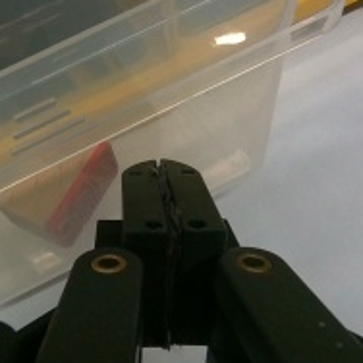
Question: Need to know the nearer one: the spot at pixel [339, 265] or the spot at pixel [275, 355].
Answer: The spot at pixel [275, 355].

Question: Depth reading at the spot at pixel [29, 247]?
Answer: 11.4 centimetres.

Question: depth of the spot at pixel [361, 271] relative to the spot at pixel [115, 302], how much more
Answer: 8.7 centimetres.

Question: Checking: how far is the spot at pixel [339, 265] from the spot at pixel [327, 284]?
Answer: 0.8 centimetres.

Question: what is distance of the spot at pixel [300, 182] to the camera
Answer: 16.7 centimetres.

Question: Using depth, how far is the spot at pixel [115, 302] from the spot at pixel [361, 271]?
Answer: 11.2 centimetres.

